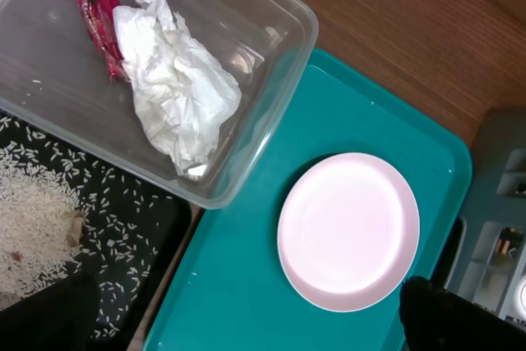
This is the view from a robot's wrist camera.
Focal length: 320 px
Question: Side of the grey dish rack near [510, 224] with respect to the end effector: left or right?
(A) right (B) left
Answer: (A)

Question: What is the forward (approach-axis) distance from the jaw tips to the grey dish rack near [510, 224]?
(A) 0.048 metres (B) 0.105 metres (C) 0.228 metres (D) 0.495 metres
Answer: (C)

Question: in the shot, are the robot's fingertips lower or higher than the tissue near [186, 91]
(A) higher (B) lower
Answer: (B)

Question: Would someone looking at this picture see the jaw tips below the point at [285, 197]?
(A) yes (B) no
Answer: (A)

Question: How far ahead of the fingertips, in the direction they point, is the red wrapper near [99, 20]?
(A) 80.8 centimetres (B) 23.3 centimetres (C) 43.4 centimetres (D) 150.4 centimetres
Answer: (B)

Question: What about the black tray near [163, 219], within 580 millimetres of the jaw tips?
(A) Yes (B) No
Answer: (A)

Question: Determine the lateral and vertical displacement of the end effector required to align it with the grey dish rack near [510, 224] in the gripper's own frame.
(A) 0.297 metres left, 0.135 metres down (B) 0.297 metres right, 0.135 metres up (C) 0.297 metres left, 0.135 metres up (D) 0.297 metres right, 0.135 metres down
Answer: (D)

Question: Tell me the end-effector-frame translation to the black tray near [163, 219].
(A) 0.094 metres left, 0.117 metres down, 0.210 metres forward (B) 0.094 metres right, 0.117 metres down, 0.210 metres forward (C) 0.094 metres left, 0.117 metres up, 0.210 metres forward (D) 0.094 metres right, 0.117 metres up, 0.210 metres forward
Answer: (A)

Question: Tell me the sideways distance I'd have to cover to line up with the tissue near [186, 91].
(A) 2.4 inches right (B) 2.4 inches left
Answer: (B)

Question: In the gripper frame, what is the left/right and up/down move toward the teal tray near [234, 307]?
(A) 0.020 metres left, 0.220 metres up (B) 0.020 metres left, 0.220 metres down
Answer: (B)

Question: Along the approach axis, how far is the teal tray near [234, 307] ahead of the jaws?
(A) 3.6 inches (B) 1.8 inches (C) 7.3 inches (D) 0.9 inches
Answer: (C)

